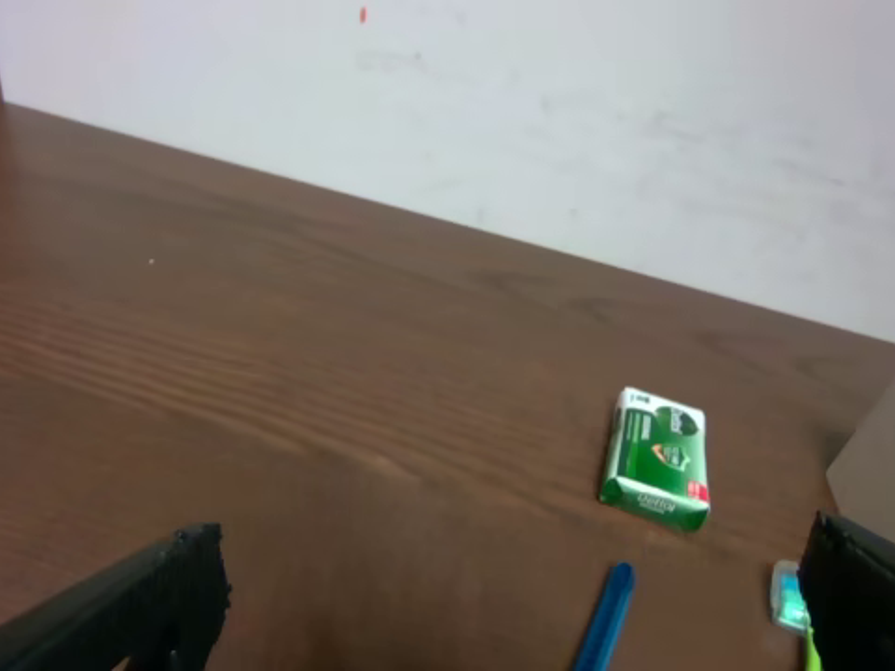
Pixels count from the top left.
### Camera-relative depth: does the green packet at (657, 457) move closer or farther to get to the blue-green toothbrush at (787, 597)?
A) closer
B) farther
A)

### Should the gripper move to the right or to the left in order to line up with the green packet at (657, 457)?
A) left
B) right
B)

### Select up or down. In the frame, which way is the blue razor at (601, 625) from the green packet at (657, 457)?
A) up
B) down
B)

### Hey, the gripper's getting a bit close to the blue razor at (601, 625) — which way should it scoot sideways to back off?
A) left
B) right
A)

